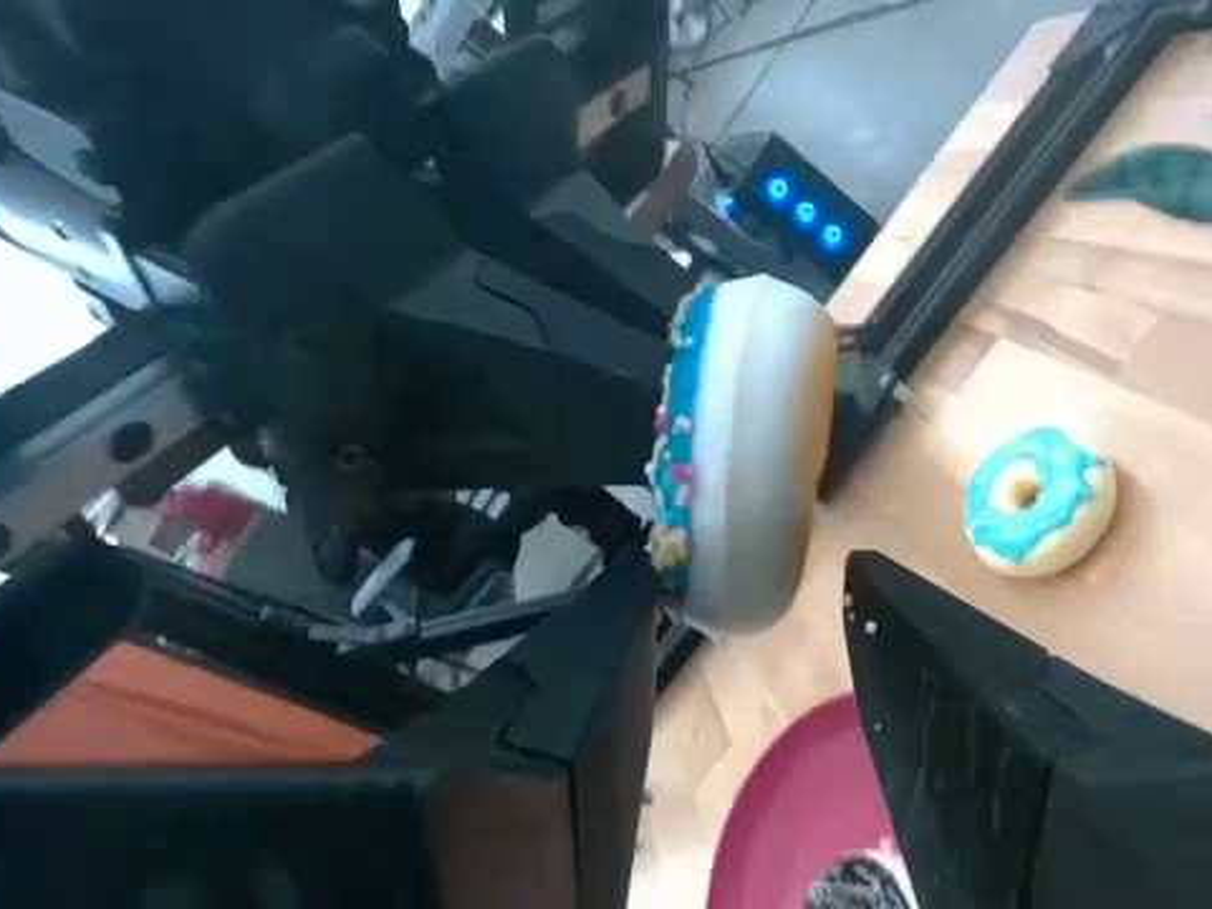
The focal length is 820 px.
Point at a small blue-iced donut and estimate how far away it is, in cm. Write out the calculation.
Location: (1041, 491)
Endpoints: (999, 568), (1075, 443)
Size in pixels = √((1075 - 999)² + (568 - 443)²) = 146 px
True size ≈ 7.6 cm
Distance from the camera = focal length · true size / size in pixels = 820 · 7.6 / 146 = 42.7 cm
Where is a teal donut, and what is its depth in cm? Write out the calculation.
Location: (1008, 531)
Endpoints: (978, 547), (1071, 440)
Size in pixels = √((1071 - 978)² + (547 - 440)²) = 142 px
True size ≈ 7.4 cm
Distance from the camera = focal length · true size / size in pixels = 820 · 7.4 / 142 = 42.7 cm
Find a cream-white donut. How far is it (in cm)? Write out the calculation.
Location: (746, 415)
Endpoints: (706, 629), (769, 279)
Size in pixels = √((769 - 706)² + (629 - 279)²) = 356 px
True size ≈ 4.6 cm
Distance from the camera = focal length · true size / size in pixels = 820 · 4.6 / 356 = 10.6 cm
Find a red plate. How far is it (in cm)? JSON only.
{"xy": [806, 816], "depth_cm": 46.6}
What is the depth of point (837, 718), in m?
0.473
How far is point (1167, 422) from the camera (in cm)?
41.3
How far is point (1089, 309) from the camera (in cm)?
49.9
